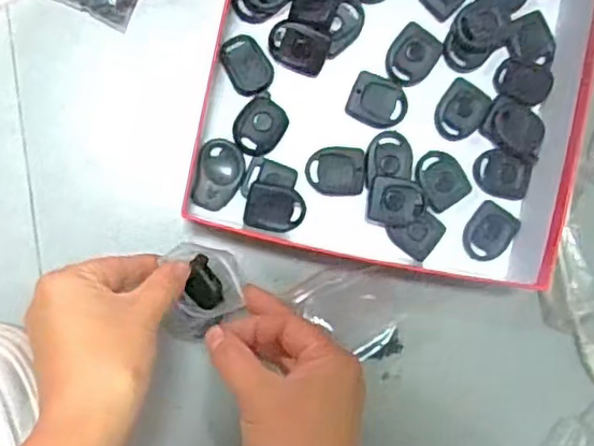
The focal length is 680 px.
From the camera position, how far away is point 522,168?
46.4 centimetres

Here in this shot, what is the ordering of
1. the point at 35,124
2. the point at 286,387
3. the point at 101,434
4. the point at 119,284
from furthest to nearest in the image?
the point at 35,124
the point at 119,284
the point at 286,387
the point at 101,434

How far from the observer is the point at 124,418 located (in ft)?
0.961

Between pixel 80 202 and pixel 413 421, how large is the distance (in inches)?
10.60

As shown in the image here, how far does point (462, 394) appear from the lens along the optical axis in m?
0.477

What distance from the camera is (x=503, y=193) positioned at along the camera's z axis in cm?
46.8

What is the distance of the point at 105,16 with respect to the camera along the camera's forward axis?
1.434ft

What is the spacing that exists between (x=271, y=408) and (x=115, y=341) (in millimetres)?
77

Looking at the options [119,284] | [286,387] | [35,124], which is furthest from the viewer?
[35,124]

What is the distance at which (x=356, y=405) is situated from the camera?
12.62 inches

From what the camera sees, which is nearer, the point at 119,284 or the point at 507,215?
the point at 119,284

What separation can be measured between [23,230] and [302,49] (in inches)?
8.39

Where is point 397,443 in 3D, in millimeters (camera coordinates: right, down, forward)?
(70, 152, 467)

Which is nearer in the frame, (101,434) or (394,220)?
(101,434)

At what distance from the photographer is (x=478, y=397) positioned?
477 mm

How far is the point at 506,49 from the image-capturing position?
0.463 m

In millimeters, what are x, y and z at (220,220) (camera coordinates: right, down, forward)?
(-50, -1, 451)

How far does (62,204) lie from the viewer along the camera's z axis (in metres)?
0.445

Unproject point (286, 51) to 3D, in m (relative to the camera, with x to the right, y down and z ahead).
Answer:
(-0.007, -0.111, 0.442)

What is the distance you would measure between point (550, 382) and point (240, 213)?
0.248 meters

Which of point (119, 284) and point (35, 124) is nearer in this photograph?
point (119, 284)

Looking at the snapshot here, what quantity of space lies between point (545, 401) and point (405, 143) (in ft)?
0.679

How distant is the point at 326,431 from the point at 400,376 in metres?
0.174
